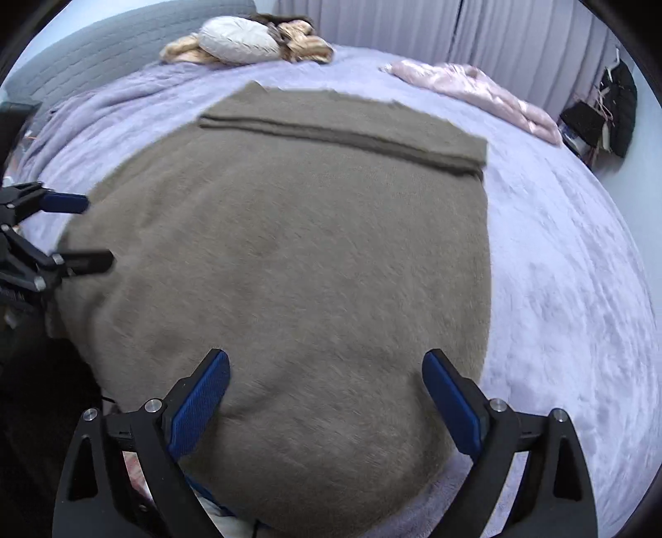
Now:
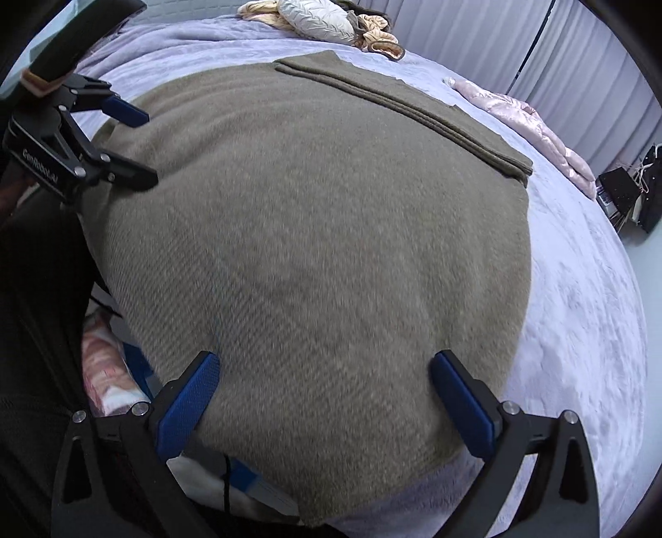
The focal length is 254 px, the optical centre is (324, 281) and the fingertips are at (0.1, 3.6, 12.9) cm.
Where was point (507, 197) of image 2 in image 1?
[459, 208]
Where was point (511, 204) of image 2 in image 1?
[466, 214]
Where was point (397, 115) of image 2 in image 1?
[327, 150]
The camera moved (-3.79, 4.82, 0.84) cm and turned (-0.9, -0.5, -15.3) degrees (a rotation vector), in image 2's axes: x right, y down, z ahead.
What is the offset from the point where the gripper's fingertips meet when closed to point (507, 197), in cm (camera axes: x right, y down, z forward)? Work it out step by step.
In image 1: (459, 208)
Lens distortion: too large to triangulate
Depth by eye ~ 19.1 cm
Right of the camera ~ 17.8 cm
Down from the camera ~ -8.2 cm
Offset = (right, down, depth) - fingertips = (17.8, -8.2, 19.1) - (0.1, 3.6, 12.9) = (17.7, -11.8, 6.2) cm
Is that point where the fingertips would close? no
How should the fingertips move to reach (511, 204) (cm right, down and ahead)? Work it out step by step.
In image 1: (466, 214)
Lens distortion: too large to triangulate
Depth by eye ~ 18.6 cm
Right of the camera ~ 17.9 cm
Down from the camera ~ -7.4 cm
Offset = (right, down, depth) - fingertips = (17.9, -7.4, 18.6) - (0.1, 3.6, 12.9) = (17.8, -11.0, 5.7) cm
Is that point where the fingertips would close? no
